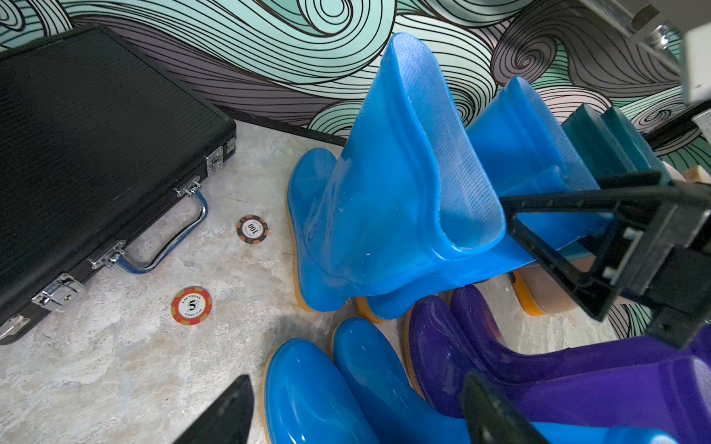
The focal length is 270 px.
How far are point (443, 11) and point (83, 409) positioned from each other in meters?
0.59

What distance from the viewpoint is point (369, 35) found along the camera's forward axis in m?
0.40

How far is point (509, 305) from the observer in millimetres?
508

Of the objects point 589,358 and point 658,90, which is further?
point 658,90

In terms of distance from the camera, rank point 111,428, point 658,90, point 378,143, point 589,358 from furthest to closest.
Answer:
point 658,90 > point 589,358 > point 111,428 > point 378,143

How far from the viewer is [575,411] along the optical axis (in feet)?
0.70

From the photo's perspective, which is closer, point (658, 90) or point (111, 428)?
point (111, 428)

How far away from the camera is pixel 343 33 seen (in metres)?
0.40

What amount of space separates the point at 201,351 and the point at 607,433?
13.34 inches

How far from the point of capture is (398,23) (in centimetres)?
39.4

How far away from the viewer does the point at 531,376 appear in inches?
12.14

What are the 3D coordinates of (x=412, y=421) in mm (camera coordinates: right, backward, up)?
(57, -265, -186)

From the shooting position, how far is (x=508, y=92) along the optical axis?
7.98 inches

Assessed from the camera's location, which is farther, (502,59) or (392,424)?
(502,59)

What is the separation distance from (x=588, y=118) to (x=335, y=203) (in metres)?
0.31

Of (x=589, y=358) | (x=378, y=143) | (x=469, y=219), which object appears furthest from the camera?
(x=589, y=358)

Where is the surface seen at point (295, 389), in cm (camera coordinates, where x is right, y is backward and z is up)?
(-6.1, -27.4, -16.0)

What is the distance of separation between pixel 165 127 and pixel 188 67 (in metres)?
0.15

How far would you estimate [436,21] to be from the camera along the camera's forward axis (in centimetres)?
39.7

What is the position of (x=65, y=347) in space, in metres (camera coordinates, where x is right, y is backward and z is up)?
(-0.273, -0.256, -0.111)

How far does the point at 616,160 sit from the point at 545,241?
0.710 feet

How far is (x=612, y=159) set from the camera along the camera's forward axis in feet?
0.95

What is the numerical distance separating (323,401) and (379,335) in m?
0.10
